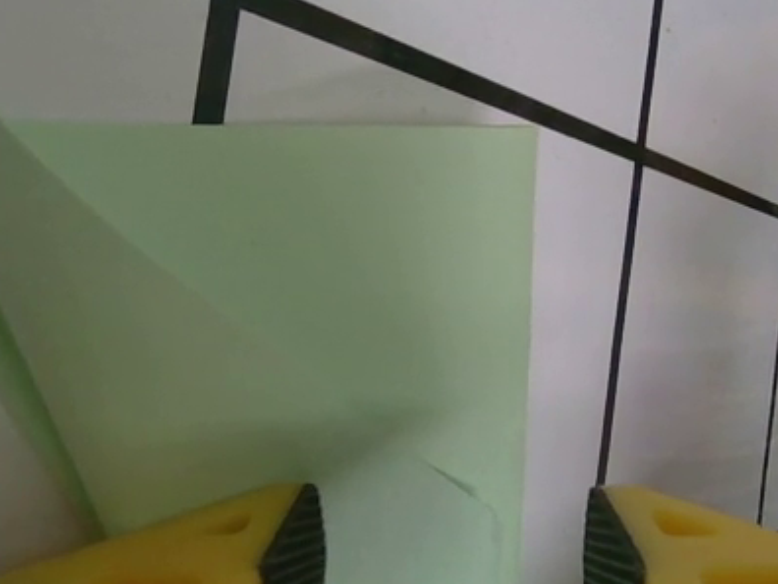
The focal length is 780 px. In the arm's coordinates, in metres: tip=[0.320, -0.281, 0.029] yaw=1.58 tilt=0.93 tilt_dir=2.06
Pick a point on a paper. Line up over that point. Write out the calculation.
Paper: at (311, 331)
Going straight down, the gripper lands at: (342, 478)
Offset right in the picture ≈ -0.006 m
Offset up in the picture ≈ 0.021 m
Picture right, in the arm's axes = (cos(yaw), sin(yaw)) = (cos(1.58), sin(1.58)) = (-0.009, 1.000)
Picture up, in the arm's axes = (-sin(yaw), cos(yaw)) = (-1.000, -0.009)
Move = offset right · picture right + offset up · picture up = -0.006 · (-0.009, 1.000) + 0.021 · (-1.000, -0.009) = (-0.021, -0.006) m
Goal = tip + move = (0.320, -0.281) + (-0.021, -0.006) = (0.299, -0.287) m
Distance to move = √((-0.021)² + (-0.006)²) = 0.022 m
Lined up before moving (within 0.02 m)? 0.022 ≥ 0.02, so no
